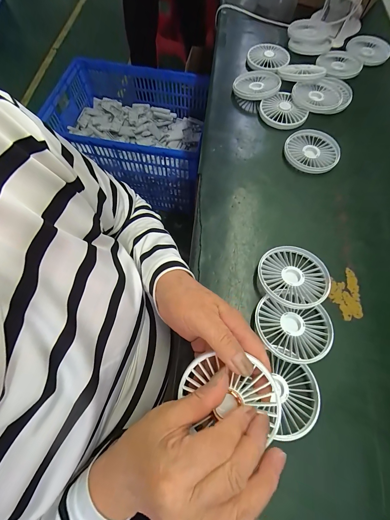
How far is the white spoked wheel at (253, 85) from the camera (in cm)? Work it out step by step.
Edges: (232, 85), (281, 85)
True size: about 9.3 cm
Apparent size = 281 - 232 = 49 px
Focal length: about 230 px
Distance = focal length * true size / apparent size = 230 * 9.3 / 49 = 43.7 cm
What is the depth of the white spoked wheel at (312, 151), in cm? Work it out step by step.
Edges: (283, 151), (340, 151)
True size: about 9.9 cm
Apparent size = 340 - 283 = 57 px
Distance = focal length * true size / apparent size = 230 * 9.9 / 57 = 39.9 cm
